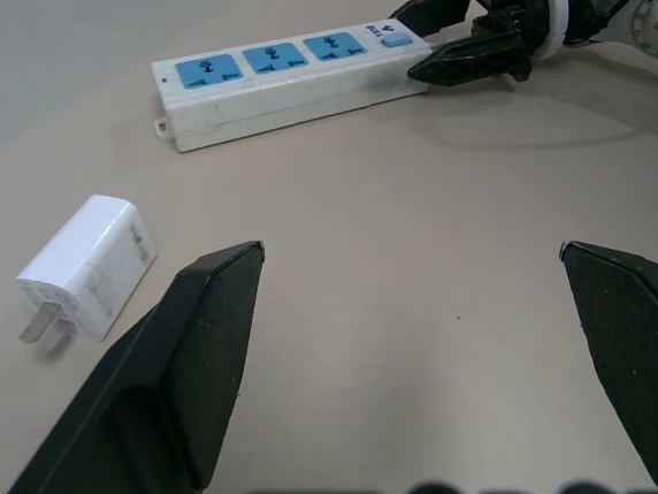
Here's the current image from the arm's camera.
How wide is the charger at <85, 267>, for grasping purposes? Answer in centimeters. 3.9cm
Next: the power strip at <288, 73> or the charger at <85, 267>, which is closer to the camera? the charger
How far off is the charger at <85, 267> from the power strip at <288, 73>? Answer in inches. 6.3in
